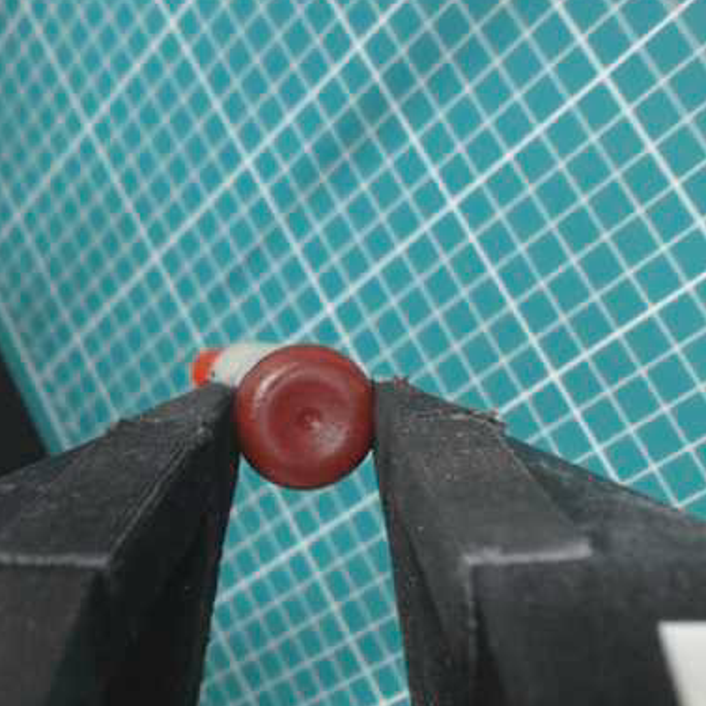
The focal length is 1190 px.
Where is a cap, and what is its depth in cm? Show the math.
Position in the image: (307, 421)
Edges: (304, 346), (304, 488)
Size in the image = 488 − 346 = 142 px
Physical size ≈ 1.8 cm
Depth = focal length × physical size ÷ size in the image = 1190 × 1.8 ÷ 142 = 15.1 cm
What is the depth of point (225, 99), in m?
0.340
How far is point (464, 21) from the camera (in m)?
0.285
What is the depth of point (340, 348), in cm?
32.3
